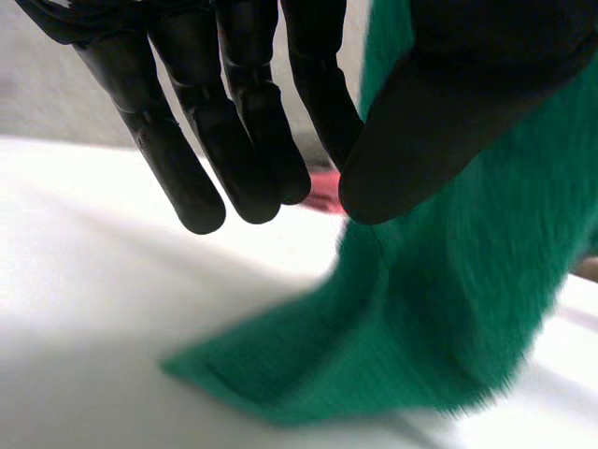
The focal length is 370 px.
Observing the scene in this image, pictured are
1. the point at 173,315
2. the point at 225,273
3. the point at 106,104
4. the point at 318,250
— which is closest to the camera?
the point at 173,315

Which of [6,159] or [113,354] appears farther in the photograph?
[6,159]

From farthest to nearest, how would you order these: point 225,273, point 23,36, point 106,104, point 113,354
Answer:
point 106,104 → point 23,36 → point 225,273 → point 113,354

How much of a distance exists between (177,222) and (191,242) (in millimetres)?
51

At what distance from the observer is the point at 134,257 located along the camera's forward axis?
0.24 meters

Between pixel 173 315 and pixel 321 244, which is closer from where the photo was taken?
pixel 173 315

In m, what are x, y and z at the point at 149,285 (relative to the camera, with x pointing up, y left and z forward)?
(-0.033, 0.085, 0.206)

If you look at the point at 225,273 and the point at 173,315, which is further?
the point at 225,273

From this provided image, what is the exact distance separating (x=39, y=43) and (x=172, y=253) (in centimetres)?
51.8

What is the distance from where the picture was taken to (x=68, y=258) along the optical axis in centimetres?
21.4

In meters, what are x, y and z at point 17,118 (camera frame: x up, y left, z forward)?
(0.168, 0.435, 0.559)

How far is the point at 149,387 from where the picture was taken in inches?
5.39

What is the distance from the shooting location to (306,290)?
25.5cm

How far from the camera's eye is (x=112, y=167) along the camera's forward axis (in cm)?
49.1

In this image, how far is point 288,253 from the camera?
32.1 cm

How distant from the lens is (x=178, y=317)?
184 mm

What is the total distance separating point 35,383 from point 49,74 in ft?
2.03

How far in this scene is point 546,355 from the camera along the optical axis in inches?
9.60

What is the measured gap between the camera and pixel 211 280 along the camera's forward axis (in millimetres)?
234

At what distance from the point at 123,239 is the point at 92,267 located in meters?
0.05

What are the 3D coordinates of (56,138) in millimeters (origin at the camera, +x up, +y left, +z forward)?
(150, 413, 616)

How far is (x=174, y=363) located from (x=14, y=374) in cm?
5.4

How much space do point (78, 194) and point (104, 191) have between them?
0.03 m
